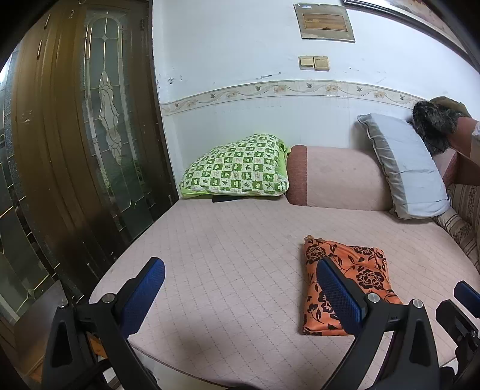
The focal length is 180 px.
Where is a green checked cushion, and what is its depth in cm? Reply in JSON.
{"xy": [250, 167], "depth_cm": 79.3}
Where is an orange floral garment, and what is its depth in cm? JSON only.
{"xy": [362, 264], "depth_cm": 38.0}
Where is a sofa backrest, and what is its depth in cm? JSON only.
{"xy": [332, 178], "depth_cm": 72.7}
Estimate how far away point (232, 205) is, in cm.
80.1
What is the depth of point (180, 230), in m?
0.69
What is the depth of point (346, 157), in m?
0.74
